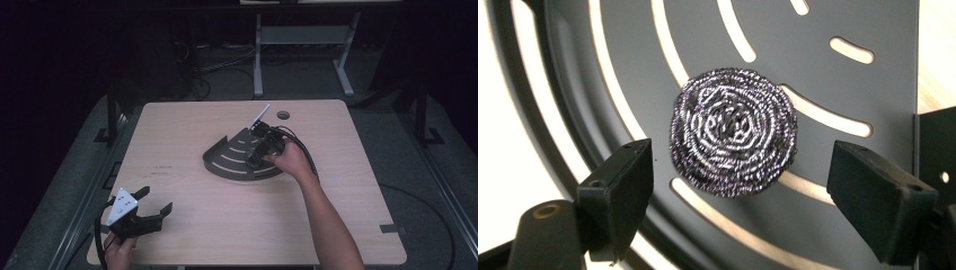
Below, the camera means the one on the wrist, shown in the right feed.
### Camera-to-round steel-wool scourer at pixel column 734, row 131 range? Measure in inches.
4.0 inches.

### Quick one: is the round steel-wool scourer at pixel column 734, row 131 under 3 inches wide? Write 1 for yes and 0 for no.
1

